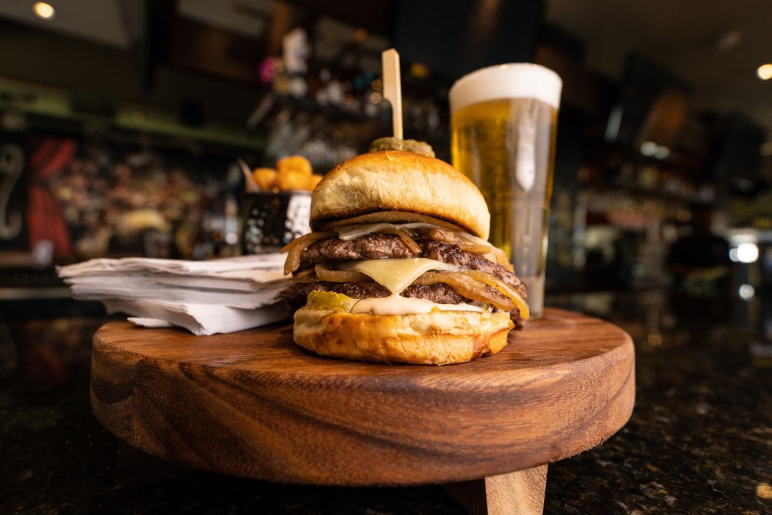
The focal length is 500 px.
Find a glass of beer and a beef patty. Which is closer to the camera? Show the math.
Glass of beer: at (512, 158), depth ≈ 35.8 cm
Beef patty: at (378, 292), depth ≈ 23.5 cm
Comparison: 23.5 < 35.8
Answer: beef patty
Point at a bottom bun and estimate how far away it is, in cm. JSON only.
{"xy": [403, 335], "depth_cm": 20.9}
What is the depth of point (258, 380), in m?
0.176
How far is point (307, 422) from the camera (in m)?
0.172
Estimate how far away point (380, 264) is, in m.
0.239
